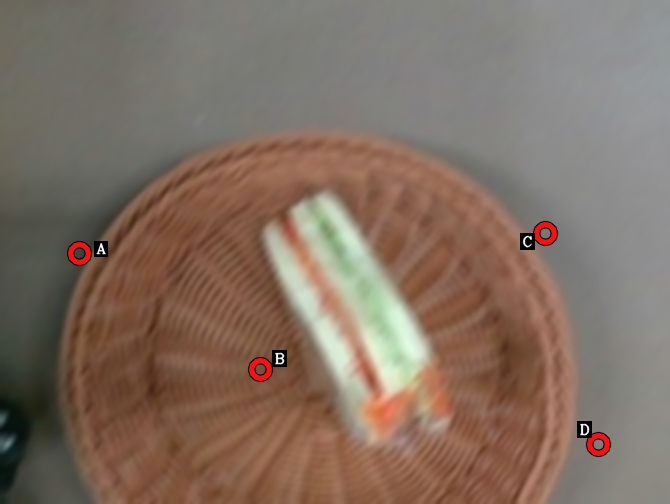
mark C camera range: 59 centimetres.
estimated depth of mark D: 60 centimetres.
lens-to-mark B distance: 60 centimetres.
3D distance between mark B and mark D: 22 centimetres.
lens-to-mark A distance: 62 centimetres.
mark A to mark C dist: 29 centimetres.
